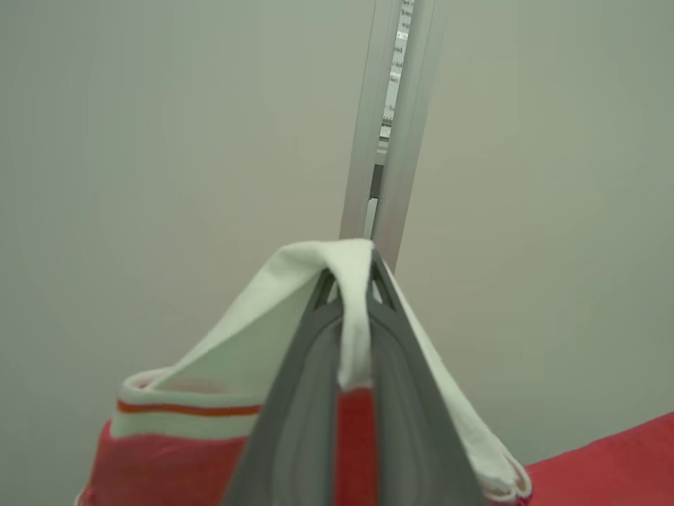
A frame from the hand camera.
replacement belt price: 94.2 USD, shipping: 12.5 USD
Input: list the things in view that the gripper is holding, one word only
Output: cloth
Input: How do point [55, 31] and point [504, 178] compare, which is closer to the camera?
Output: point [55, 31]
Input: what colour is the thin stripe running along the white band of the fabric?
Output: orange-red
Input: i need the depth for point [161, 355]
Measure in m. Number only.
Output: 0.393
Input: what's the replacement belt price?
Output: 94.2 USD
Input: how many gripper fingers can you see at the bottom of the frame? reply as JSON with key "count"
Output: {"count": 2}
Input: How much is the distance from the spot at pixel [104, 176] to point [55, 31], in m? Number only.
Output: 0.133
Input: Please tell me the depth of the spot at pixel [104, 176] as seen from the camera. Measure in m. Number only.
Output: 0.331
